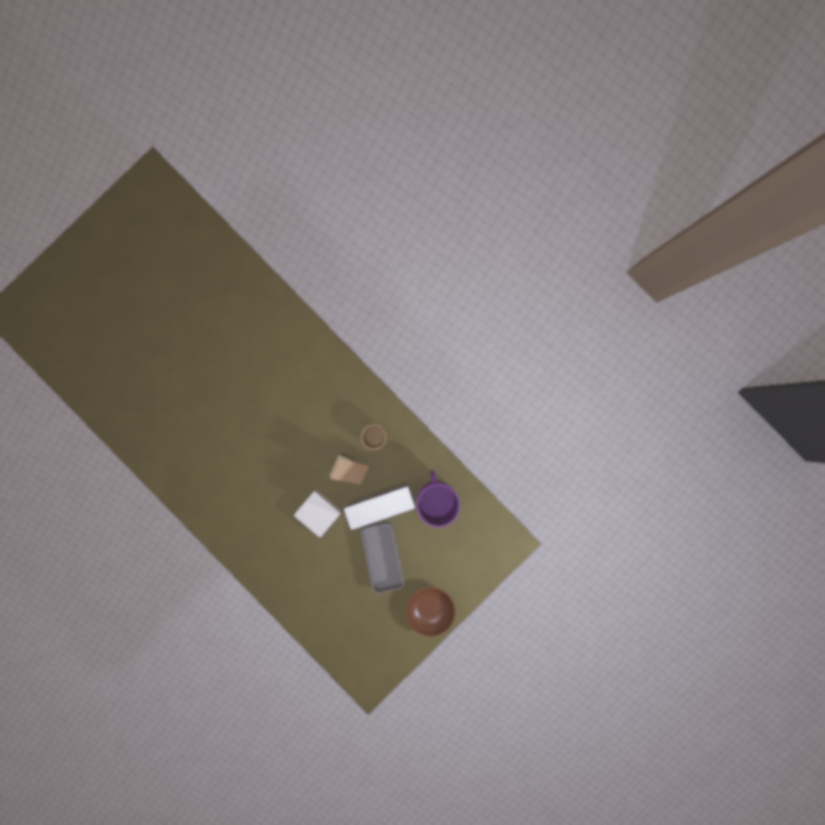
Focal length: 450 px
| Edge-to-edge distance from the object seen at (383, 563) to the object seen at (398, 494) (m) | 0.023 m |
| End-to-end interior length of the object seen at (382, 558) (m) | 0.152 m |
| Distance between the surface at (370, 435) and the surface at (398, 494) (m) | 0.175 m |
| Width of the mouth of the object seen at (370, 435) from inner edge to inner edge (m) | 0.052 m |
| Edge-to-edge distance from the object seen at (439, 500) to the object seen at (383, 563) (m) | 0.077 m |
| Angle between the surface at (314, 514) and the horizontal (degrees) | 0 degrees |
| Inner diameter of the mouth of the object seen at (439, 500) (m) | 0.090 m |
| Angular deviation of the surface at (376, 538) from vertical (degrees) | 90 degrees |
